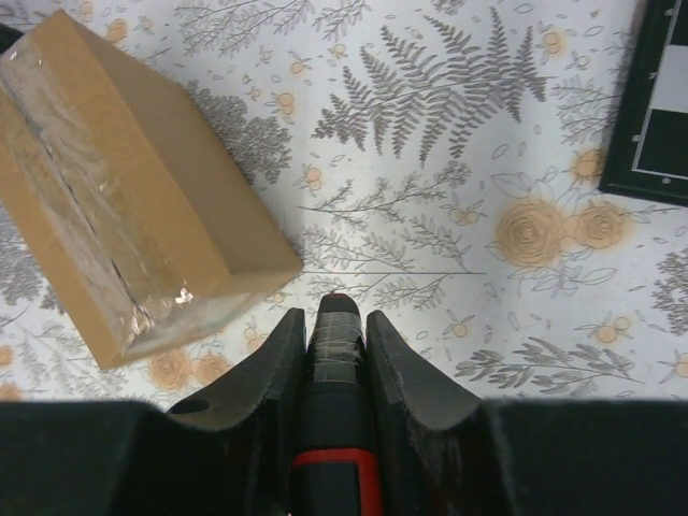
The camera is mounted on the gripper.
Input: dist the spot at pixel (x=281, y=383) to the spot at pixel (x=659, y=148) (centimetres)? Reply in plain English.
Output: It comes to 27.2 centimeters.
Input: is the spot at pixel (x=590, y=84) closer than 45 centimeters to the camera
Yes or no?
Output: yes
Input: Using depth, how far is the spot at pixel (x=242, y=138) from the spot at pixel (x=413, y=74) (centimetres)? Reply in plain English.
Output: Straight line: 13.3 centimeters.
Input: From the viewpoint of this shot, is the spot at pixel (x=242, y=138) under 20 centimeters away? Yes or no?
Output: no
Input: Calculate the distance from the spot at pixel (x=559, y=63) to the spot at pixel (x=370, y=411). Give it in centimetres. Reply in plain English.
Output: Close to 27.9 centimeters.
